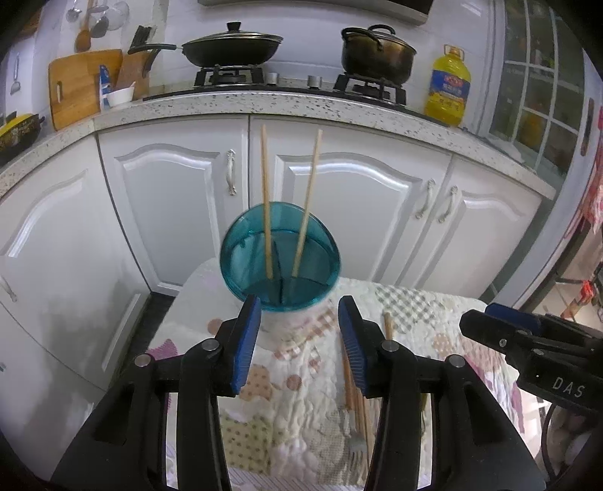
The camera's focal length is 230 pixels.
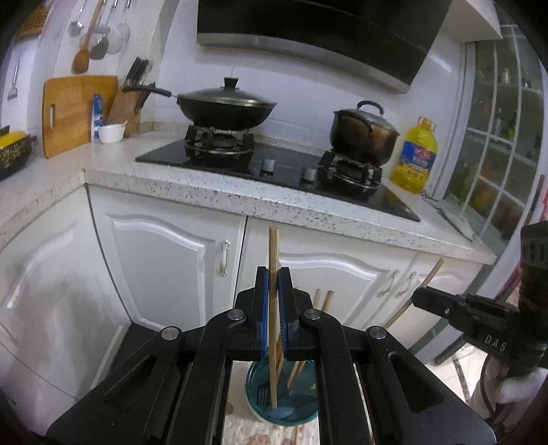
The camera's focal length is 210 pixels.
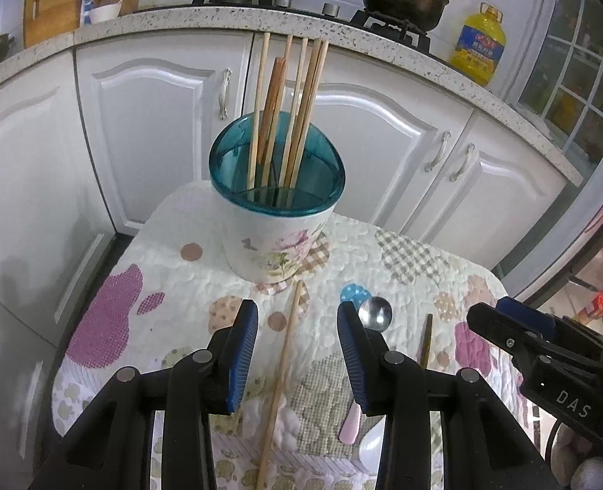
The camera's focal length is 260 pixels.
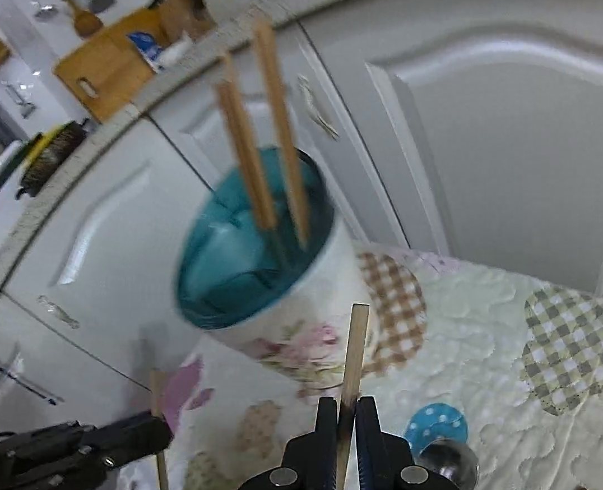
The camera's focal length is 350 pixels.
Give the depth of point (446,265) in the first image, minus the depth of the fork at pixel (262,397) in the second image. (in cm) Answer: 39.0cm
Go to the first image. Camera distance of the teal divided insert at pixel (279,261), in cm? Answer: 27.7cm
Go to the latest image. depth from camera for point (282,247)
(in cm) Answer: 25.2cm
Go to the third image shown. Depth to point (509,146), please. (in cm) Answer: 42.2cm
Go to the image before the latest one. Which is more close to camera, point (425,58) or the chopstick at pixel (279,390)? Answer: The chopstick at pixel (279,390)
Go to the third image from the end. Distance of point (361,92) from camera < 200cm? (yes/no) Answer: Yes
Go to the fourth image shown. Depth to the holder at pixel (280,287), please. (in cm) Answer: 17.0cm
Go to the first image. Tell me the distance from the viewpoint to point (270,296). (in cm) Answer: 22.9cm
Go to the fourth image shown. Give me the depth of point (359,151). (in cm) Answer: 49.3cm
